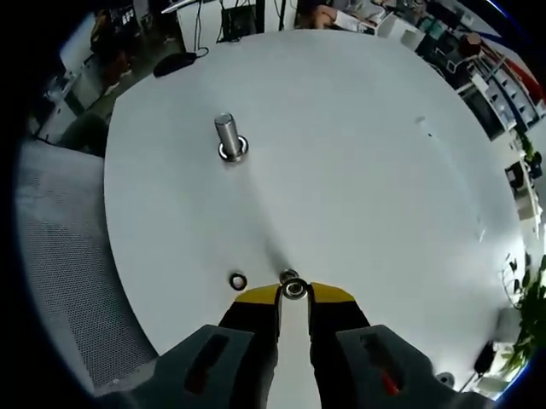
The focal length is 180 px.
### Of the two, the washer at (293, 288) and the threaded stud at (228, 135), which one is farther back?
The threaded stud.

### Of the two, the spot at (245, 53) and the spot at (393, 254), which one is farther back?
The spot at (245, 53).

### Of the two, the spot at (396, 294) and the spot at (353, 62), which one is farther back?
The spot at (353, 62).

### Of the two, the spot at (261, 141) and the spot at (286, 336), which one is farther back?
The spot at (261, 141).

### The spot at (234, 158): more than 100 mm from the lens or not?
Yes.

